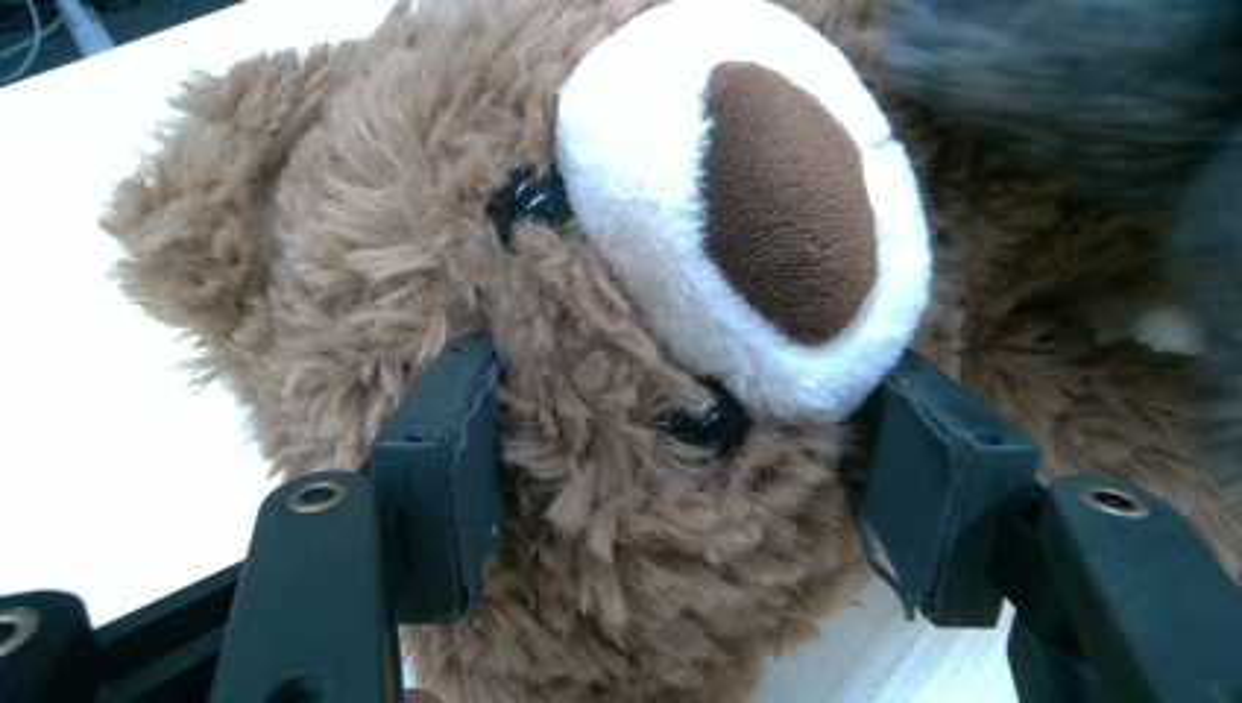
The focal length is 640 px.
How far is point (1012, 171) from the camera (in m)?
0.130
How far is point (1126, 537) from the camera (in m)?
0.062
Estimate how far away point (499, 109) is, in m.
0.098
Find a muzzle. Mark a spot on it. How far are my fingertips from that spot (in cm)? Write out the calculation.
Where the fingertips would meet: pixel (674, 394), depth ≈ 11.4 cm
Muzzle: pixel (748, 206), depth ≈ 8.5 cm
Ahead = object depth - fingertip depth = 8.5 - 11.4 = -2.9 cm
Right of the fingertips ≈ 0.8 cm
Down from the fingertips ≈ -2.7 cm
Total distance = √(ahead² + right² + down²) = √((-2.9)² + 0.8² + (-2.7)²) = 4.0 cm
